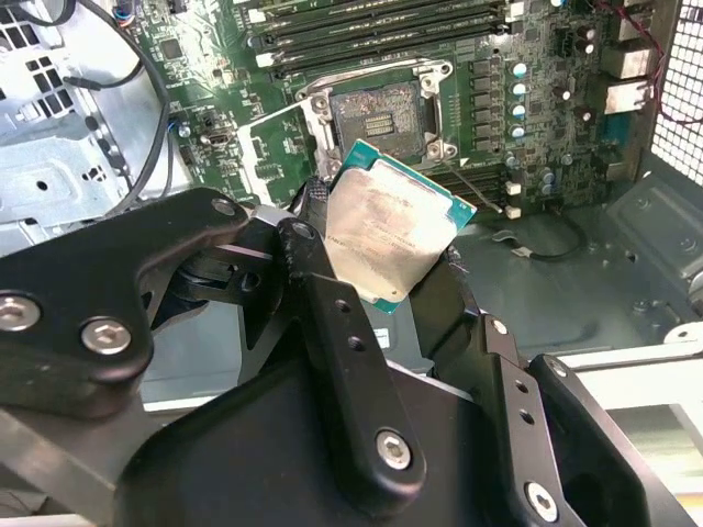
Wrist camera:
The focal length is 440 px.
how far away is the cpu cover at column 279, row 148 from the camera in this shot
310mm
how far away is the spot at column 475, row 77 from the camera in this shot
278mm
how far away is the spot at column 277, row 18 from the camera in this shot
257mm
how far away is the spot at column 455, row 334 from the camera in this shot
124mm
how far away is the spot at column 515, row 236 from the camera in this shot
321mm
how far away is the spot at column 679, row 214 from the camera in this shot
234mm
